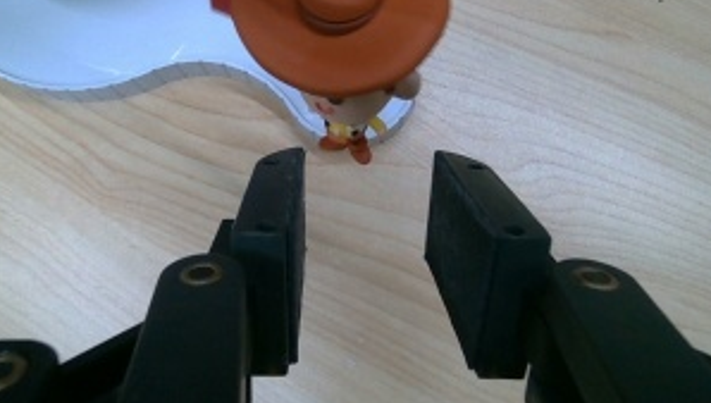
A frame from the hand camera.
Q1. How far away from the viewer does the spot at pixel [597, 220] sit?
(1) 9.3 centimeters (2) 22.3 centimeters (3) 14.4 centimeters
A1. (2)

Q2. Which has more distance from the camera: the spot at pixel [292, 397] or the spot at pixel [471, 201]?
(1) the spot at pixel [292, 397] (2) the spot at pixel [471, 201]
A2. (1)

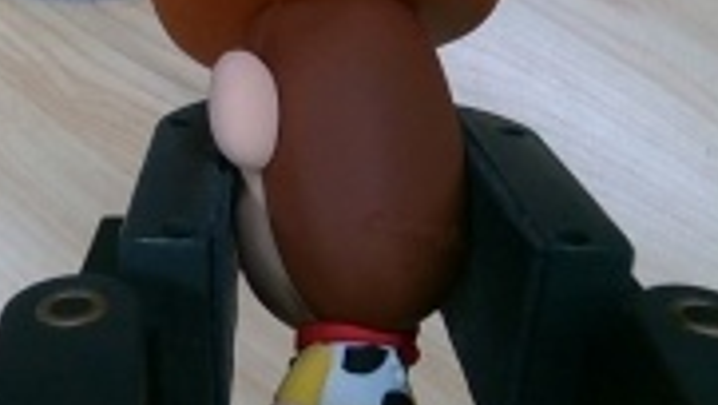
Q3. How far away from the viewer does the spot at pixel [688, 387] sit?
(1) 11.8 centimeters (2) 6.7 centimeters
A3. (2)

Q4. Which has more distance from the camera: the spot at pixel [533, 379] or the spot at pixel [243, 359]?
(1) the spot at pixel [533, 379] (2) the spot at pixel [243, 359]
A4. (2)

